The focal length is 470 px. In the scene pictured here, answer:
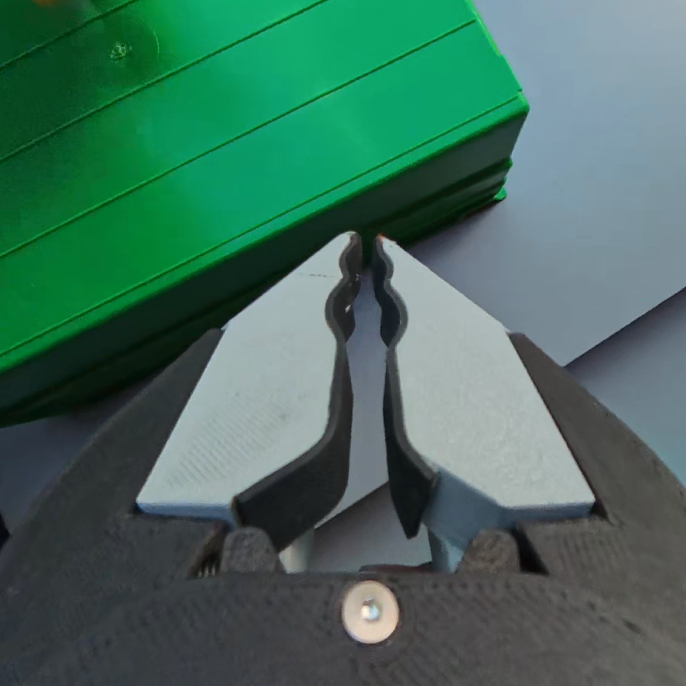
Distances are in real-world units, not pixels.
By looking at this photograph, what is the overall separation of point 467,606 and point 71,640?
0.140 ft

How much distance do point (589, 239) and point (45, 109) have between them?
0.275 meters

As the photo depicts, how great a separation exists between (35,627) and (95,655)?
0.43 inches

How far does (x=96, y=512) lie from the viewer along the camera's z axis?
0.068 metres

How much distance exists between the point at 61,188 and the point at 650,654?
0.214 meters

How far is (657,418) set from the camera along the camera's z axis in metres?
0.319

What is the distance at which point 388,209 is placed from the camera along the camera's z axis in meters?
0.209

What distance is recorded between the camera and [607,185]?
0.848 feet

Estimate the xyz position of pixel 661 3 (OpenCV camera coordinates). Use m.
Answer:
(0.192, -0.206, 0.248)

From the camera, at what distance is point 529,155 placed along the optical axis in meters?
0.262

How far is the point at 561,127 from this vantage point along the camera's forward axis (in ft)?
0.851

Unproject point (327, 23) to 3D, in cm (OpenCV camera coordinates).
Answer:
(-0.6, -12.6, 16.9)

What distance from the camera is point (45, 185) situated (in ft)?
0.602

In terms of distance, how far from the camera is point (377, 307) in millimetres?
276

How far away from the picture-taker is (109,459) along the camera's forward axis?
75 millimetres

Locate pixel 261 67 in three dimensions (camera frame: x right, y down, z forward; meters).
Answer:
(-0.031, -0.109, 0.173)
